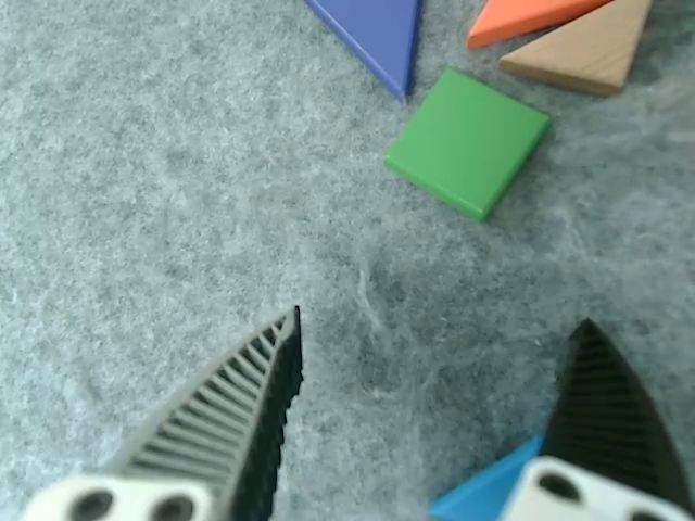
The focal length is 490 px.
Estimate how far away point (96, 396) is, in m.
0.169
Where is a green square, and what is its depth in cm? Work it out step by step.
Pixel: (462, 149)
Edge pixels: (433, 194), (496, 91)
Size in the image = sqrt((496 - 433)**2 + (194 - 91)**2) = 121 px
Actual size ~ 3.5 cm
Depth = focal length * actual size / size in the image = 490 * 3.5 / 121 = 14.2 cm
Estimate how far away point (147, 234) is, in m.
0.176
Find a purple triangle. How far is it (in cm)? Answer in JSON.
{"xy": [377, 27], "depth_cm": 15.7}
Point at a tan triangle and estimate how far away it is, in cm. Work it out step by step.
Pixel: (588, 54)
Edge pixels: (570, 23), (605, 94)
Size in the image = sqrt((605 - 570)**2 + (94 - 23)**2) = 79 px
Actual size ~ 2.3 cm
Depth = focal length * actual size / size in the image = 490 * 2.3 / 79 = 14.3 cm
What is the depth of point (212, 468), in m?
0.079
